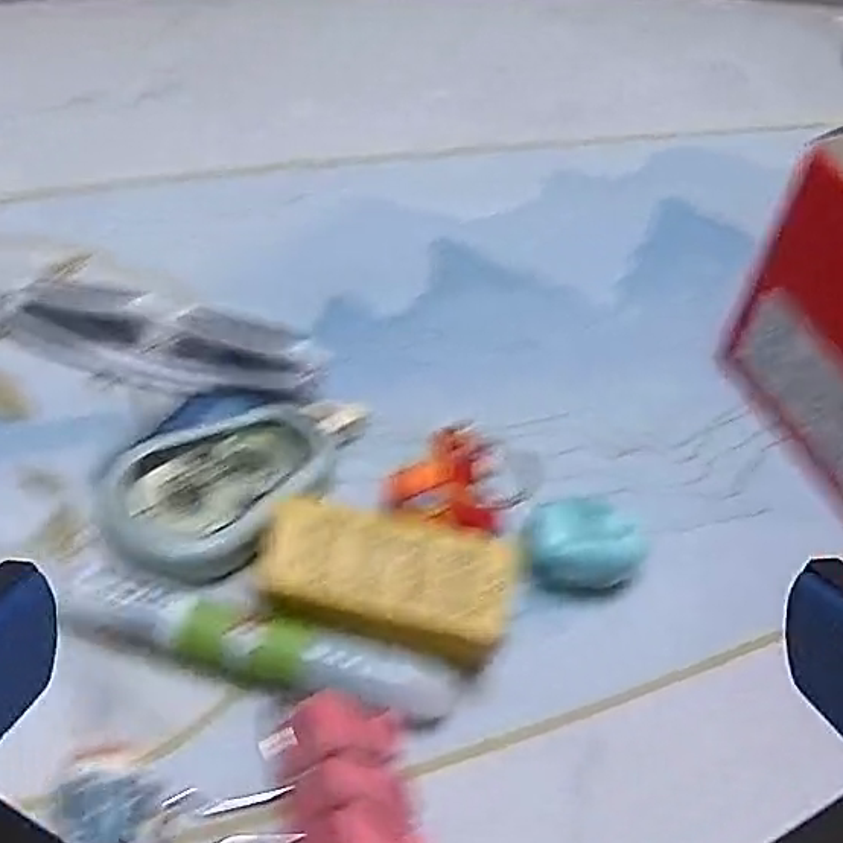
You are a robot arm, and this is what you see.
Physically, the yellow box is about 7.4 cm in length.
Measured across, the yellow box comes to 3.8 cm.
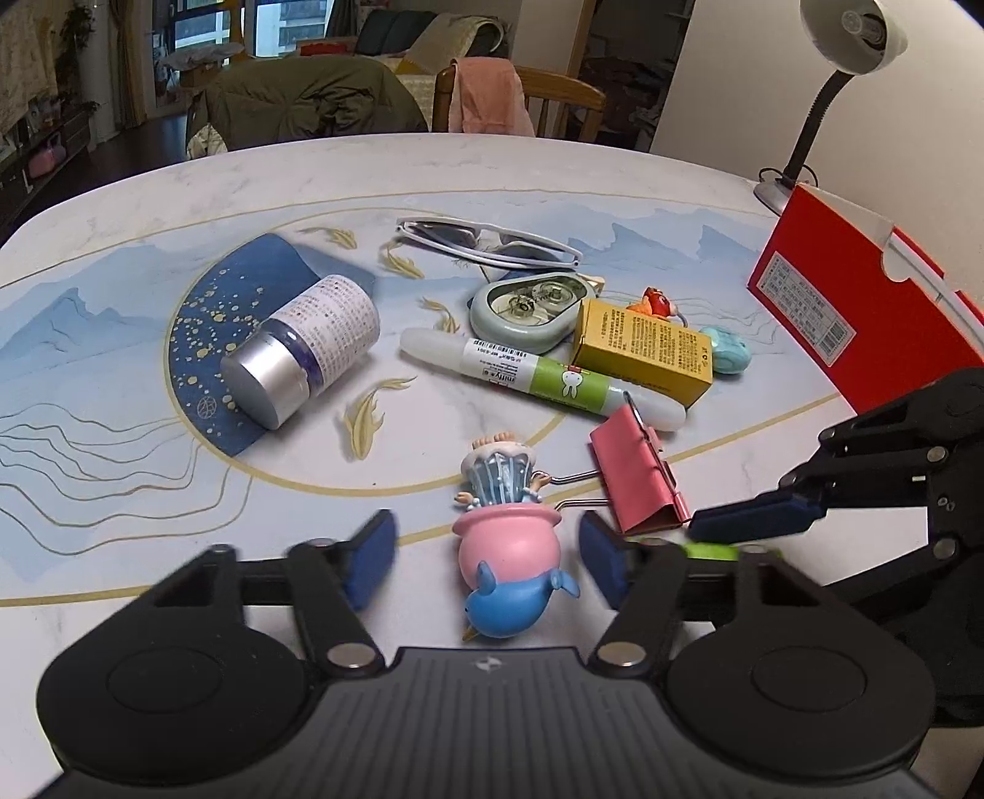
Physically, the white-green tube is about 14.9 cm in length.
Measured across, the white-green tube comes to 1.9 cm.
